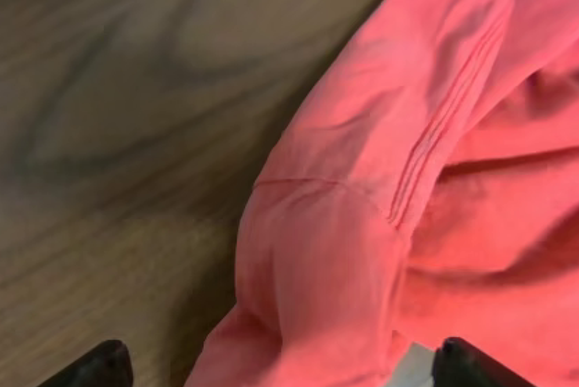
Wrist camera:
**does the gripper need to shift right to line up with the coral fabric located at (485,207)**
yes

**Along the gripper's forward direction, how far do the fingertips have left to the coral fabric located at (485,207) (millimetres)?**
129

